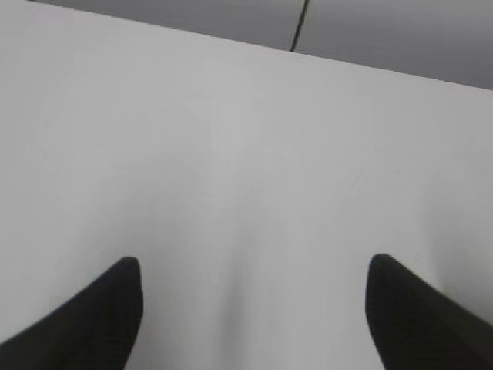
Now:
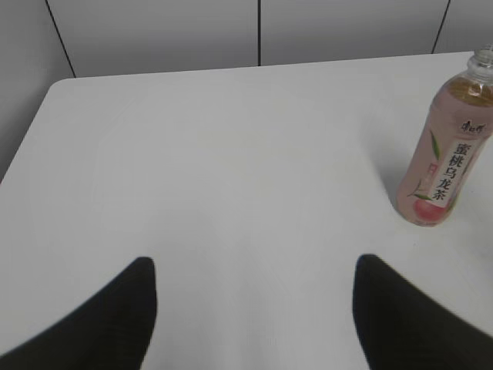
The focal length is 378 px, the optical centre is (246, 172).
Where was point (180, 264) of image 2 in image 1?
out of view
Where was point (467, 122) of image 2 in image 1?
out of view
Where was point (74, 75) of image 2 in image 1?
out of view
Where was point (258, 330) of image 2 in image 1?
out of view
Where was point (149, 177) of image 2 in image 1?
[85, 219]
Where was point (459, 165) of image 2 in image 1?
out of view
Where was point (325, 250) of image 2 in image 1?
out of view
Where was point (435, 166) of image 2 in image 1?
out of view
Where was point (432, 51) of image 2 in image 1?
out of view
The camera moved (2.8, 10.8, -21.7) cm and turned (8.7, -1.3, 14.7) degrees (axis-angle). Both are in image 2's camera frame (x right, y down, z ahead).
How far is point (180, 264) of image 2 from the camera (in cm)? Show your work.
In image 1: out of view, so can't triangulate
Estimated depth: about 42.1 cm
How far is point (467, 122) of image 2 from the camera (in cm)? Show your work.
In image 1: out of view, so can't triangulate
Estimated depth: about 36.1 cm
